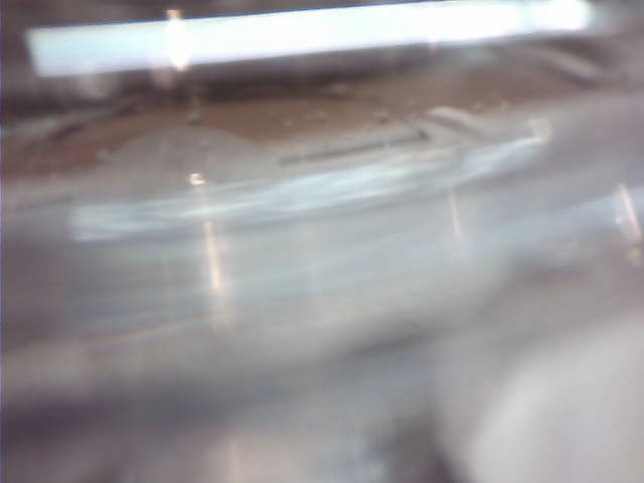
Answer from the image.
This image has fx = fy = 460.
farther one between the point at (x=366, y=190) and the point at (x=622, y=38): point at (x=622, y=38)
the point at (x=416, y=101) z-depth (centimeters): 29
the point at (x=622, y=38) ↔ the point at (x=317, y=99) distance (centimeters): 24
the point at (x=317, y=99) camera range (centimeters): 28
estimated depth of the point at (x=520, y=71) (centimeters): 32
which farther the point at (x=57, y=245) or the point at (x=60, y=121): point at (x=60, y=121)
range the point at (x=520, y=71) to the point at (x=60, y=121) (centimeters): 29
Euclidean distance the point at (x=416, y=101) to the point at (x=366, y=190) (centimeters): 10
